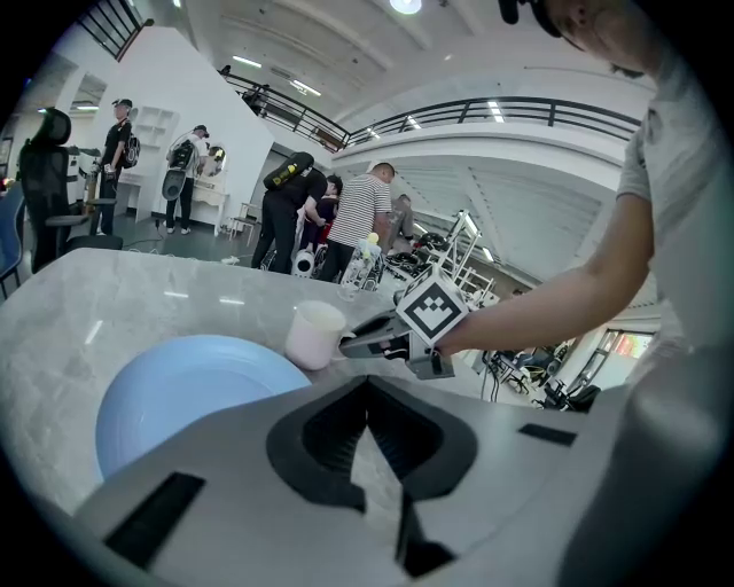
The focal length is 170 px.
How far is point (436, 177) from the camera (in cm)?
291.0
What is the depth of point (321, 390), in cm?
8.2
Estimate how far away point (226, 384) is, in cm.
17.4
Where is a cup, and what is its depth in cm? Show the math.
Position in the image: (319, 325)
Opposite edges: (291, 328), (337, 342)
Apparent span = sqrt((337 - 291)**2 + (342 - 328)**2) = 48 px
Physical span ~ 7.4 cm
Distance = focal length * physical span / apparent span = 170 * 7.4 / 48 = 26.2 cm
